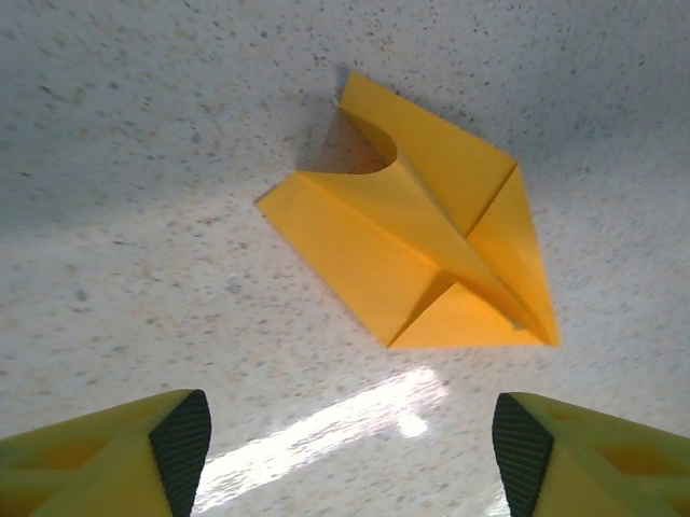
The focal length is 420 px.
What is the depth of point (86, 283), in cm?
17.9
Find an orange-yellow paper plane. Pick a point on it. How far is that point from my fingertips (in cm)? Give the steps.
Where the fingertips would meet: pixel (350, 411), depth: about 9.3 cm
Orange-yellow paper plane: pixel (425, 245), depth: about 22.6 cm
Ahead = object depth - fingertip depth = 22.6 - 9.3 = 13.3 cm
Right of the fingertips: about 4.2 cm
Down from the fingertips: about -4.1 cm
Total distance = sqrt(ahead^2 + right^2 + down^2) = sqrt(13.3^2 + 4.2^2 + (-4.1)^2) = 14.5 cm
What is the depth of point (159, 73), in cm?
18.8
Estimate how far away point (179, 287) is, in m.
0.193
